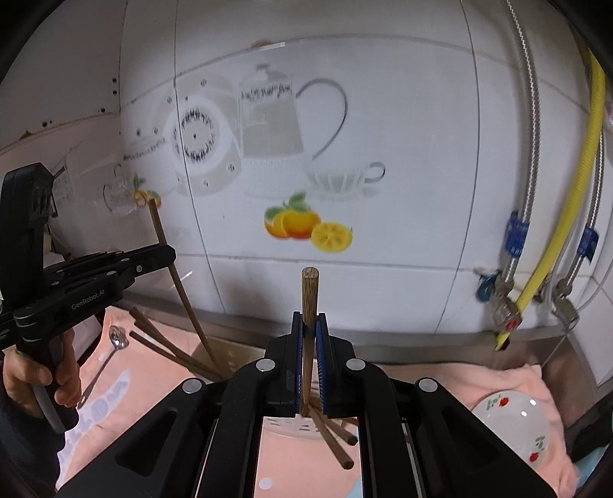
Range to point column 332, row 248?
[a] 26 centimetres
[b] 12 centimetres
Answer: a
Where along the depth axis is point column 315, row 244, counting from the camera?
[a] 52 centimetres
[b] 27 centimetres
Answer: b
Check whether the distance from the camera to point column 254, row 256 is below 71 centimetres.
[a] No
[b] Yes
Answer: b
Is point column 331, row 368 at a shallower depth than point column 410, row 319?
[a] No
[b] Yes
Answer: b
What's the distance between point column 315, row 244 and point column 254, row 256?
[a] 17 centimetres
[b] 8 centimetres
Answer: b
If I'm looking through this camera, how far away is point column 361, row 240?
[a] 46 centimetres
[b] 14 centimetres
[c] 86 centimetres
[d] 25 centimetres
Answer: d
how far between point column 410, row 319 and point column 361, row 240
[a] 28 centimetres
[b] 19 centimetres
[c] 10 centimetres
[d] 14 centimetres
Answer: d
Please verify whether the lens is less than 50 centimetres from point column 199, row 351.
[a] No
[b] Yes
Answer: b
